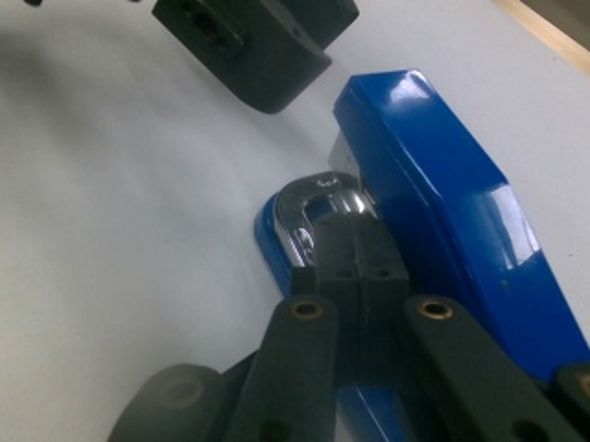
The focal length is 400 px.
Where along the depth axis is the point at (260,286), counting from the camera, in millimetres?
=> 125 mm.
depth from camera for the point at (362,140)
[millimetres]
=> 100 mm.
Give the depth of the blue stapler at pixel (445,212) relative to the camera. [millimetres]
=> 84 mm.
Of the point at (572,150) and the point at (205,417), which lies nearer to the camera?
=> The point at (205,417).
How much distance separates the camera from the point at (15,356), in millimetres?
=> 102 mm.
Estimate the distance that separates the point at (260,286) and the blue stapler at pixel (445,212). [millimetres]
=> 63 mm.
Check whether the distance from the camera to the point at (150,80) is below 100 mm. Write 1 for yes and 0 for no.
=> 0
